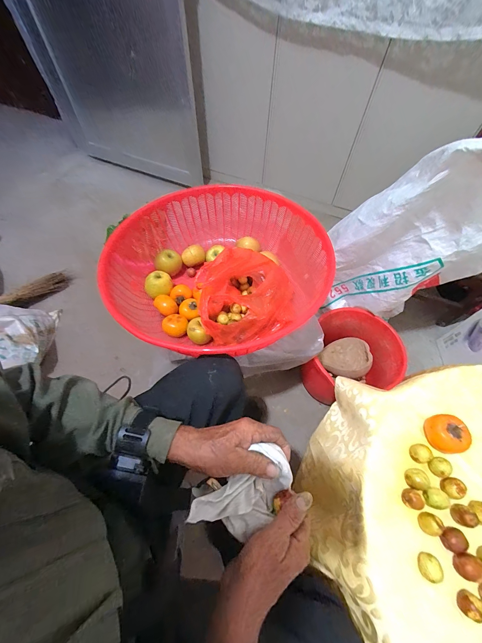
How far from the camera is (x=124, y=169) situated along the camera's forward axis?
1.774 metres

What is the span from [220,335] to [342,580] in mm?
466

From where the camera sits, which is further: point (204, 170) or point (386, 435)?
point (204, 170)

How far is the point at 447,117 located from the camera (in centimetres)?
106.3

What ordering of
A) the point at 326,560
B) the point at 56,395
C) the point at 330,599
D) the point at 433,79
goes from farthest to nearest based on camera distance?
the point at 433,79 > the point at 326,560 > the point at 330,599 > the point at 56,395

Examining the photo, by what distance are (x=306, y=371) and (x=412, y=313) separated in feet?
1.983

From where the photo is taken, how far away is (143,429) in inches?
12.88

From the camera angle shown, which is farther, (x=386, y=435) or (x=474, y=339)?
(x=474, y=339)

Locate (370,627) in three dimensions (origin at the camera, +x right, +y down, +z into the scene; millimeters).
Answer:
(177, 418, 361)

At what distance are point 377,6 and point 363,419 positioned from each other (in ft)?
4.059

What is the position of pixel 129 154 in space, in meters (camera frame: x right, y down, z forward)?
(-0.697, -1.044, 1.661)

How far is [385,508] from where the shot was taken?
1.373 ft

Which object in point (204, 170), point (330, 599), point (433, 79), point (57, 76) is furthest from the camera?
point (204, 170)

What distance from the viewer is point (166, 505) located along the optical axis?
16.31 inches

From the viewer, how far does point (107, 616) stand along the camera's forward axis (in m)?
0.198

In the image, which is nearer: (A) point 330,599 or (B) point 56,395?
(B) point 56,395

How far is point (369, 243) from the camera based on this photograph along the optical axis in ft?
2.267

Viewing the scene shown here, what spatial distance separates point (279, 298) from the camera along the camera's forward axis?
25.28 inches

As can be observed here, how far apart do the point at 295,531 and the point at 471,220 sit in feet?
2.044

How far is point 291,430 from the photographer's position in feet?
2.834

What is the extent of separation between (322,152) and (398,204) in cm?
94.9

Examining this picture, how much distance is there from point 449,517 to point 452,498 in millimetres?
31

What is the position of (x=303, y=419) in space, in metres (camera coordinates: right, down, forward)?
(0.207, 0.326, 0.882)
